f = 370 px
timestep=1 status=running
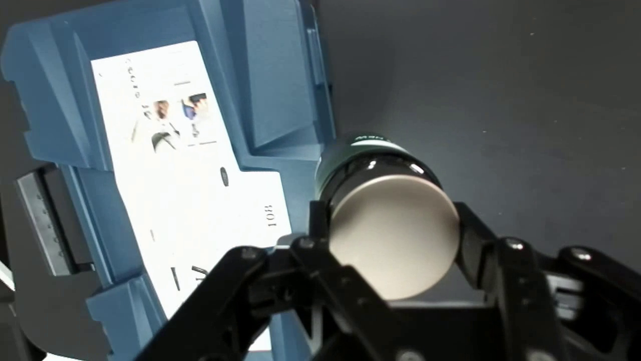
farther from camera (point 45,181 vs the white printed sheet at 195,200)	point 45,181
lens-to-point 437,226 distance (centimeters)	14.9
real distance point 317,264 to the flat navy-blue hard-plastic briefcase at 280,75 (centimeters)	21.0
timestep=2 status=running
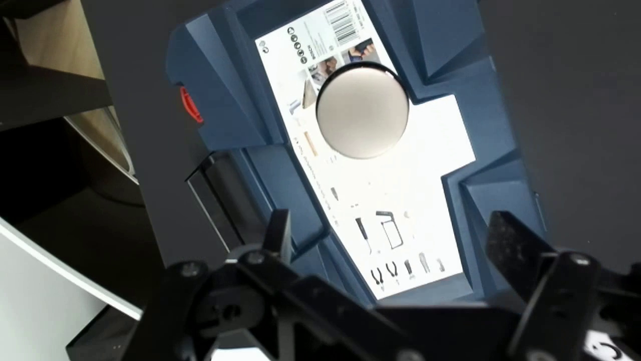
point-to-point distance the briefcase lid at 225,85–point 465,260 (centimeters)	29.3
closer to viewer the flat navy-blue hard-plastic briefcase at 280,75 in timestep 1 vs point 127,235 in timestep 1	flat navy-blue hard-plastic briefcase at 280,75 in timestep 1
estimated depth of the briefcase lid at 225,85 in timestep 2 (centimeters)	33.6
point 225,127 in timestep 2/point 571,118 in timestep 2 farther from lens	point 571,118 in timestep 2
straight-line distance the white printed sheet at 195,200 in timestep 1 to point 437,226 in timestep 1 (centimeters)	24.1
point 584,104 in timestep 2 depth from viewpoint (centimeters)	40.3
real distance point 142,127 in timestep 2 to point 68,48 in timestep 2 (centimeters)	97.4
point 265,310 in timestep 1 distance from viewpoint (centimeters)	11.6
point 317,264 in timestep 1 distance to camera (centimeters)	11.0
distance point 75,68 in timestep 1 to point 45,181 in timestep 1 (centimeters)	14.7
